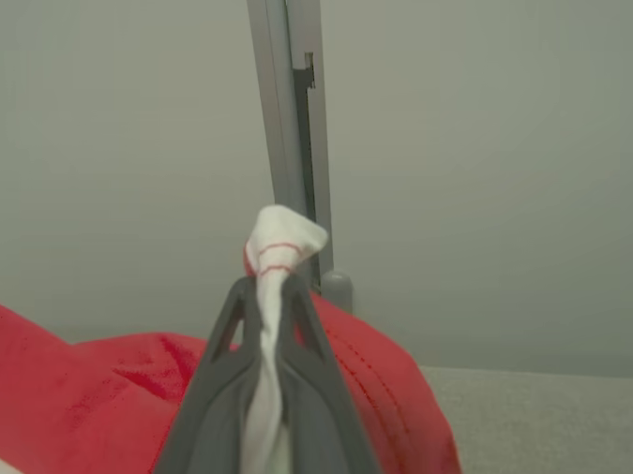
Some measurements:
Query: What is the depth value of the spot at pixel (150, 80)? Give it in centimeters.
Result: 51.5
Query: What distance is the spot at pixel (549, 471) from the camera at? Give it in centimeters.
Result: 20.5
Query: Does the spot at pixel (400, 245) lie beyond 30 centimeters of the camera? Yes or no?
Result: Yes.
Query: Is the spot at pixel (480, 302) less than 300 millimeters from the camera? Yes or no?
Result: No.
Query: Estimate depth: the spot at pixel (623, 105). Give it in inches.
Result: 18.3
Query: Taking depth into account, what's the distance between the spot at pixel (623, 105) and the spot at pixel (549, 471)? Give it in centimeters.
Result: 39.0
